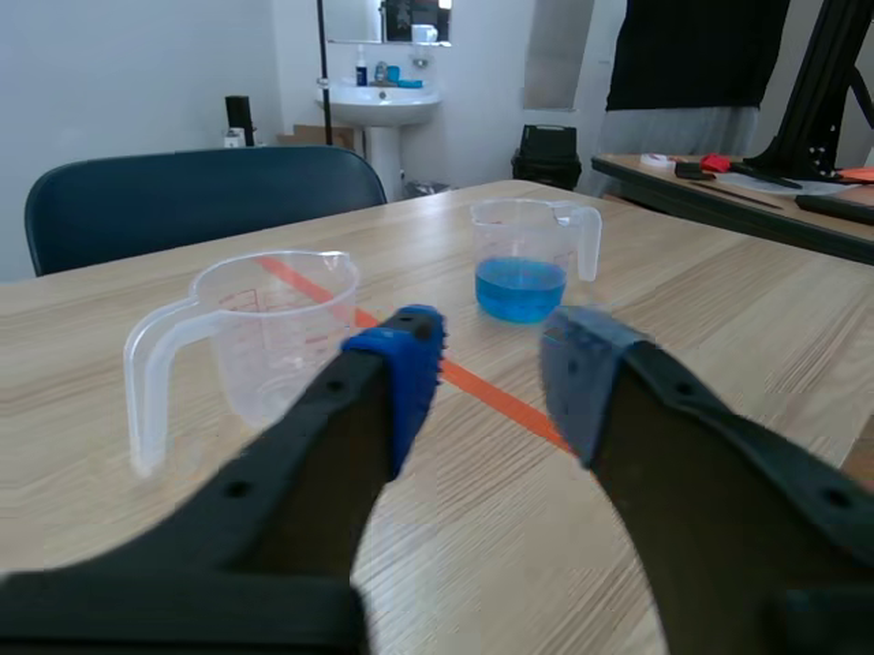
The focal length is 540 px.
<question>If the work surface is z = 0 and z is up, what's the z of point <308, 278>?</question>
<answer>Approximately 73 mm.</answer>
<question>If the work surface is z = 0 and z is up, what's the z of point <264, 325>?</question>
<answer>Approximately 81 mm.</answer>
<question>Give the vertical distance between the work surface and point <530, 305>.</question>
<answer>Approximately 19 mm.</answer>
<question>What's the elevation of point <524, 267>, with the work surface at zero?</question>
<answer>Approximately 53 mm.</answer>
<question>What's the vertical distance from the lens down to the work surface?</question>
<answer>Approximately 210 mm.</answer>
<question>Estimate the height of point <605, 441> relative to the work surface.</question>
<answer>Approximately 134 mm.</answer>
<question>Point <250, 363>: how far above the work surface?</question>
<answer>Approximately 56 mm.</answer>
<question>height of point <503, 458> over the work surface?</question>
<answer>Approximately 0 mm.</answer>
